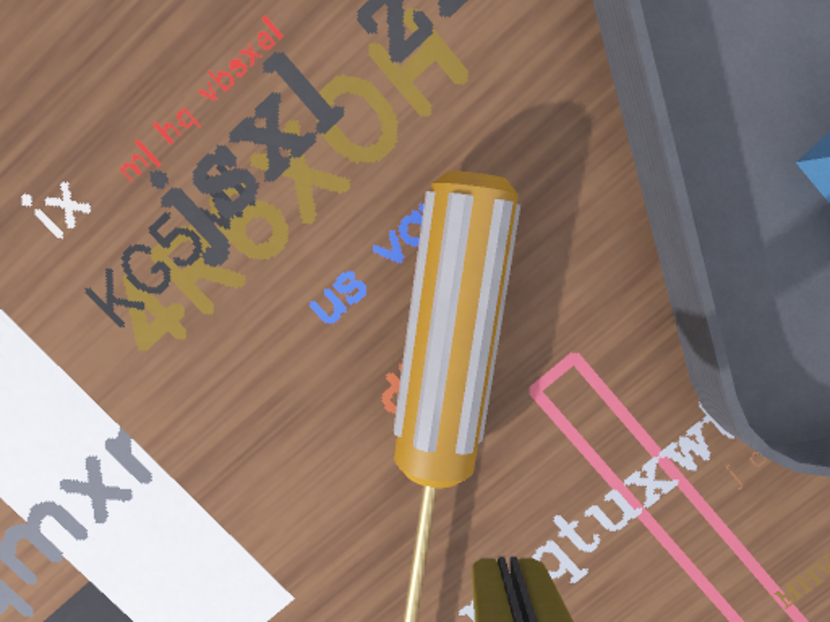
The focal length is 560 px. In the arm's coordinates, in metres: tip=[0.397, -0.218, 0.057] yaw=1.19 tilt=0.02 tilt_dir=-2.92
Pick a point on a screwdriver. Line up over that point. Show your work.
Screwdriver: pixel (451, 340)
Going straight down, the gripper lands at: (478, 465)
Gap right in the picture ≈ -0.010 m
Gap up in the picture ≈ 0.038 m
Picture right, in the arm's axes = (cos(yaw), sin(yaw)) = (cos(1.19), sin(1.19)) = (0.372, 0.928)
Picture up, in the arm's axes = (-sin(yaw), cos(yaw)) = (-0.928, 0.372)
Move = gap right × picture right + gap up × picture up = -0.010 × (0.372, 0.928) + 0.038 × (-0.928, 0.372) = (-0.039, 0.005) m
New position = tip + move = (0.397, -0.218) + (-0.039, 0.005) = (0.358, -0.213) m
Length of the move = √((-0.039)² + 0.005²) = 0.039 m
Lined up already (within 0.02 m)? 0.039 ≥ 0.02, so no
